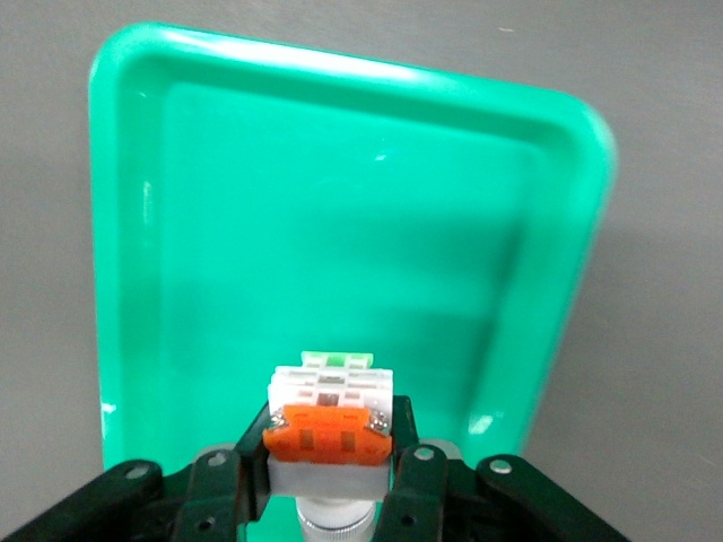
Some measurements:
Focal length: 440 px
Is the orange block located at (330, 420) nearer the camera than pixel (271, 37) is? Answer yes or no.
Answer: yes
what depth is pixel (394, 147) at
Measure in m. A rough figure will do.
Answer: 0.25 metres
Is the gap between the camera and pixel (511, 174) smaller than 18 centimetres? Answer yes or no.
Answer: no
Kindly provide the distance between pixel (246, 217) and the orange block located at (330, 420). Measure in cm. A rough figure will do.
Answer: 17 centimetres
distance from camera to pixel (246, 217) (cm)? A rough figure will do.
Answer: 26 centimetres
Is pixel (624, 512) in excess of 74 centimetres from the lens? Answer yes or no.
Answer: no
